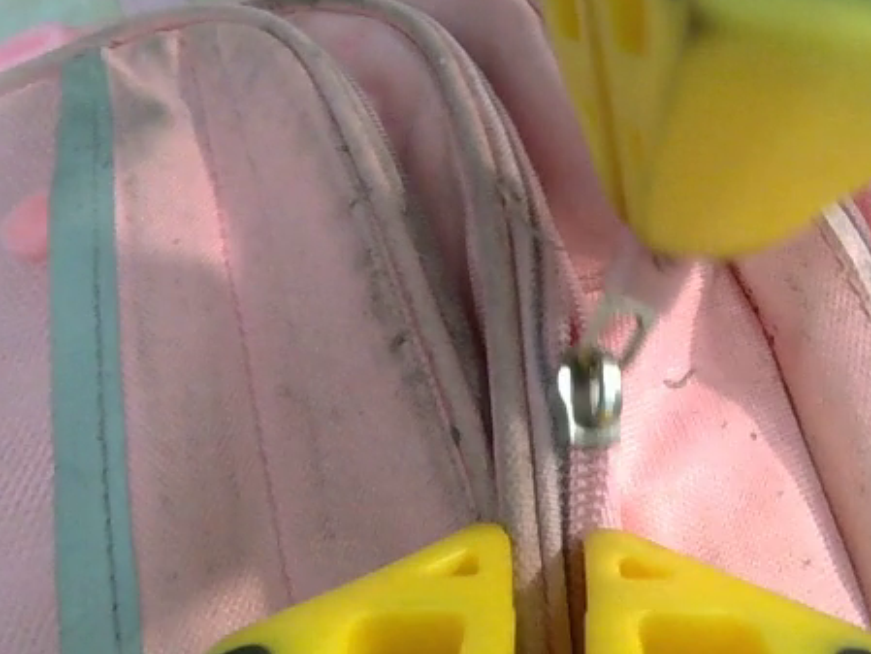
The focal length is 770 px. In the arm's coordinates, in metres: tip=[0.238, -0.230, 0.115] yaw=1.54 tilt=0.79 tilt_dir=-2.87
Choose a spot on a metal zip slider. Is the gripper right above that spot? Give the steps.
Metal zip slider: at (588, 398)
Where the gripper would land: (552, 570)
Gap right in the image ≈ 0.005 m
Gap up in the image ≈ 0.020 m
Image right, in the arm's axes = (cos(yaw), sin(yaw)) = (cos(1.54), sin(1.54)) = (0.031, 1.000)
Image up, in the arm's axes = (-sin(yaw), cos(yaw)) = (-1.000, 0.031)
Move = gap right × image right + gap up × image up = 0.005 × (0.031, 1.000) + 0.020 × (-1.000, 0.031) = (-0.020, 0.006) m
New position = tip + move = (0.238, -0.230) + (-0.020, 0.006) = (0.218, -0.224) m
Length of the move = √((-0.020)² + 0.006²) = 0.021 m
Lined up (within 0.02 m)? 0.021 ≥ 0.02, so no
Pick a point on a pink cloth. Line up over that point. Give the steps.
Pink cloth: at (288, 402)
Where the gripper would land: (552, 570)
Gap right in the image ≈ -0.046 m
Gap up in the image ≈ 0.024 m
Image right, in the arm's axes = (cos(yaw), sin(yaw)) = (cos(1.54), sin(1.54)) = (0.031, 1.000)
Image up, in the arm's axes = (-sin(yaw), cos(yaw)) = (-1.000, 0.031)
Move = gap right × image right + gap up × image up = -0.046 × (0.031, 1.000) + 0.024 × (-1.000, 0.031) = (-0.025, -0.045) m
New position = tip + move = (0.238, -0.230) + (-0.025, -0.045) = (0.213, -0.275) m
Length of the move = √((-0.025)² + (-0.045)²) = 0.051 m
Already lined up (within 0.02 m)? 0.051 ≥ 0.02, so no
